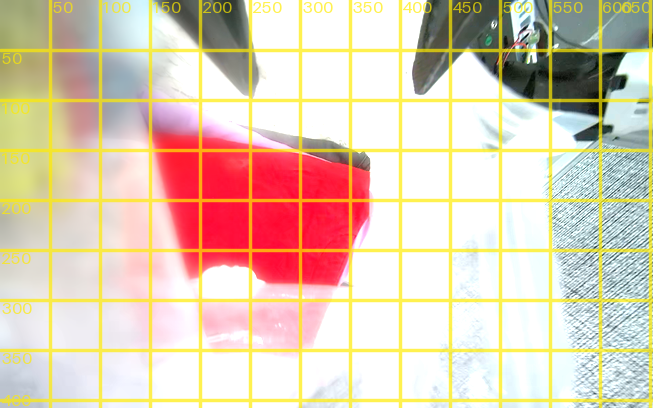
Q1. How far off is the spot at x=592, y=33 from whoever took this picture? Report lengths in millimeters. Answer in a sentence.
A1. The camera is separated from the spot at x=592, y=33 by 381 millimeters.

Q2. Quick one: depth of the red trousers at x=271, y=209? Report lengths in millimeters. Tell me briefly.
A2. The red trousers at x=271, y=209 sit 274 millimeters from the camera.

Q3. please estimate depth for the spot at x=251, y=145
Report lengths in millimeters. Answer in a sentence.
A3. The range from the camera to the spot at x=251, y=145 is 246 millimeters.

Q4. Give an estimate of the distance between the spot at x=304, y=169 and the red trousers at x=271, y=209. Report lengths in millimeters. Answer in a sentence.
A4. The spot at x=304, y=169 and the red trousers at x=271, y=209 sit about 60 millimeters from each other.

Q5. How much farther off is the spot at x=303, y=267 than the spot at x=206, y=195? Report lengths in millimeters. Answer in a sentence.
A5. The depth gap between the spot at x=206, y=195 and the farther spot at x=303, y=267 is 68 millimeters.

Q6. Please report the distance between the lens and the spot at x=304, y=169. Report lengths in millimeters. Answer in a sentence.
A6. Seen from the camera, the spot at x=304, y=169 lies at a depth of 267 millimeters.

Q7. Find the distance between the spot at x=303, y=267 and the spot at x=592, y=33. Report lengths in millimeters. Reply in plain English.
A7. Straight-line distance, the spot at x=303, y=267 to the spot at x=592, y=33: 593 millimeters.

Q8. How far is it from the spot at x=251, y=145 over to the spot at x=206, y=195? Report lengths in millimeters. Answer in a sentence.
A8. Taking depth into account, the spot at x=251, y=145 and the spot at x=206, y=195 are 71 millimeters apart.

